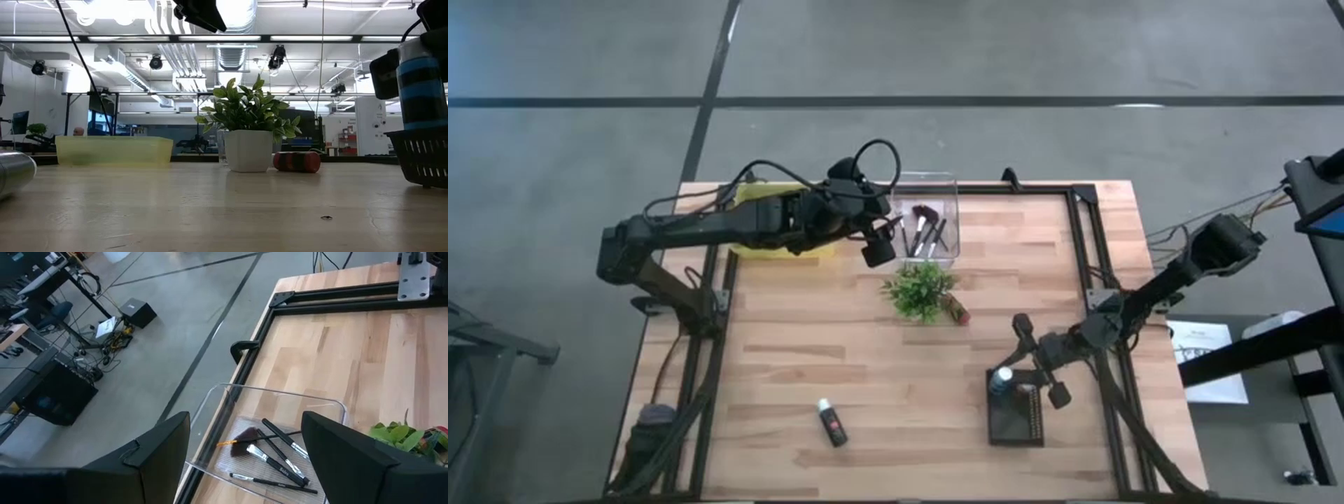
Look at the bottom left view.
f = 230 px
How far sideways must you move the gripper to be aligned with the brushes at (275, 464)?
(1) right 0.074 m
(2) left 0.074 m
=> (1) right 0.074 m
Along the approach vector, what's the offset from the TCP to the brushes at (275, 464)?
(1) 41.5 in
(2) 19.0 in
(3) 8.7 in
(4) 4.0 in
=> (3) 8.7 in
